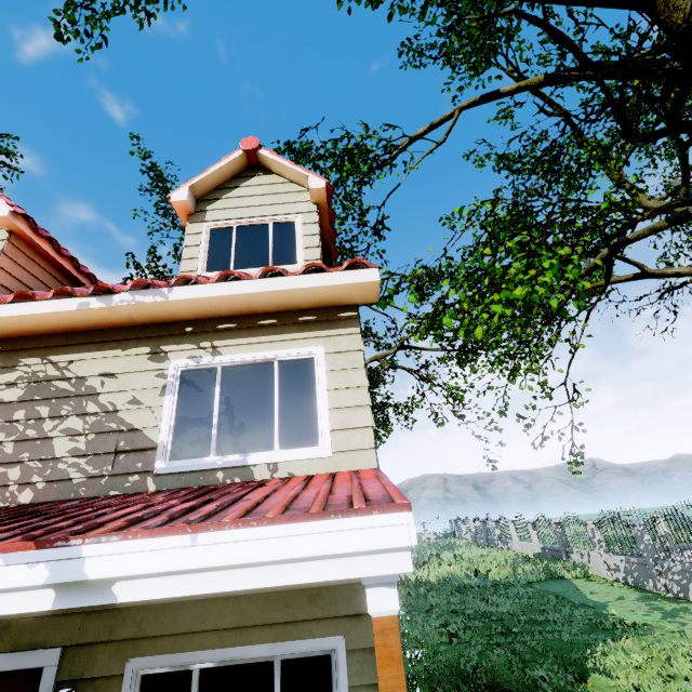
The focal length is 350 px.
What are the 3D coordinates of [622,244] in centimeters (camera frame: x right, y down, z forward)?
(729, -267, 913)

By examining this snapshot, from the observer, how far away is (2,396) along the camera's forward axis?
4363mm

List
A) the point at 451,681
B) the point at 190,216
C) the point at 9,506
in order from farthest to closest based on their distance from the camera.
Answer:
the point at 451,681
the point at 190,216
the point at 9,506

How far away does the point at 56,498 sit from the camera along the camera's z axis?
380cm

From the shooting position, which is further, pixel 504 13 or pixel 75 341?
pixel 504 13

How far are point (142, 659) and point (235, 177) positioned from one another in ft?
21.3

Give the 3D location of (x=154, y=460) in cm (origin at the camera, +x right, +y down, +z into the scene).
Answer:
(-220, 131, 396)

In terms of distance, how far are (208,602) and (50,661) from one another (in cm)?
144

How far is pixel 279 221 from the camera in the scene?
5590mm

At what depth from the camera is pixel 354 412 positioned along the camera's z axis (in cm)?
414

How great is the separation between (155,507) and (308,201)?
4.83 m

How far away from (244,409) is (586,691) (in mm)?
8210

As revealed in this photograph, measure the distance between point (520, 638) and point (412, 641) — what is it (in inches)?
119

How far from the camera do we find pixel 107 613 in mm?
3338

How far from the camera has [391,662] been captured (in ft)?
5.58

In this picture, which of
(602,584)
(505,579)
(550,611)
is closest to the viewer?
(550,611)

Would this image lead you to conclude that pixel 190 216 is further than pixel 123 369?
Yes

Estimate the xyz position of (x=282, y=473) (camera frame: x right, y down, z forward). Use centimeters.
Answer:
(-70, 141, 385)

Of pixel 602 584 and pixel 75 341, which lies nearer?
pixel 75 341

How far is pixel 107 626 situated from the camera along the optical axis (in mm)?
3287

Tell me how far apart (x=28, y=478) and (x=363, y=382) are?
3.97 meters

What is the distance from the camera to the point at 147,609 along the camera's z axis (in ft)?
11.0

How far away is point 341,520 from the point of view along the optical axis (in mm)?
1814
